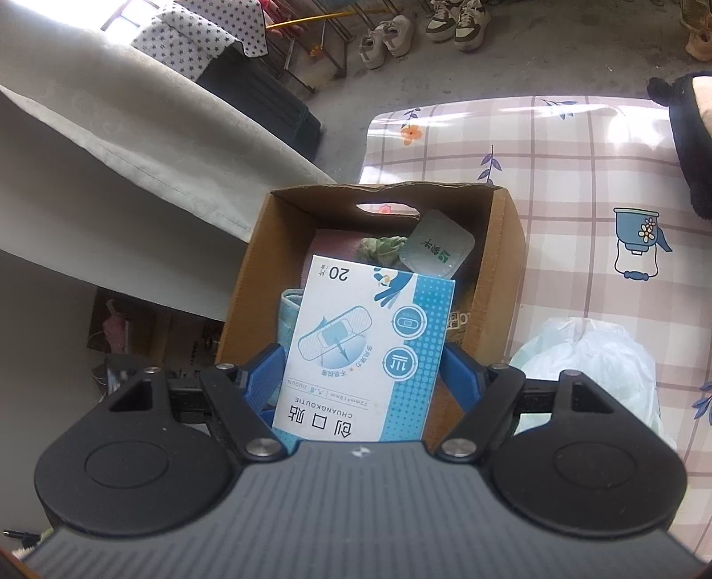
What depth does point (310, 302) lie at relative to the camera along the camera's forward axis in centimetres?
14.2

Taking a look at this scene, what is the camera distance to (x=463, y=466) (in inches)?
2.00

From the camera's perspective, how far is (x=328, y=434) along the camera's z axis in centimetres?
12.5

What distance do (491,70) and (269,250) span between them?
0.992 m

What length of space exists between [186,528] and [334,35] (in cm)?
179.1

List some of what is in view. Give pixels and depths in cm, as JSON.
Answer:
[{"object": "crumpled pale green plastic bag", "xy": [592, 364], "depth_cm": 16.8}, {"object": "white draped sheet", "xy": [111, 147], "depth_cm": 48.1}, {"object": "pink plaid cloth", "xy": [579, 178], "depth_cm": 29.5}]

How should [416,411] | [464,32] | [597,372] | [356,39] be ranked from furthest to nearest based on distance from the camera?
[356,39]
[464,32]
[597,372]
[416,411]

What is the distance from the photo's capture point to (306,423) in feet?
0.417

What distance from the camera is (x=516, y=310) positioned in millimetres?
315

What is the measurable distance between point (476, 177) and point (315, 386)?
33.4 centimetres

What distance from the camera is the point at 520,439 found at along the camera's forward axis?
0.055 m

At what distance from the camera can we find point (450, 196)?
284 millimetres

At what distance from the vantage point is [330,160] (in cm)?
119.5

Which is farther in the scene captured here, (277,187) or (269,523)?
(277,187)

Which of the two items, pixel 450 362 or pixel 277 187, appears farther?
pixel 277 187

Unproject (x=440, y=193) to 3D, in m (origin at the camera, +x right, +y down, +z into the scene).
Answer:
(0.072, -0.070, 0.286)

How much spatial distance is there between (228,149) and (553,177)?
73.1 cm

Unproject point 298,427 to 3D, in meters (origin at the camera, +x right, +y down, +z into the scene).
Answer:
(-0.026, 0.065, 0.127)
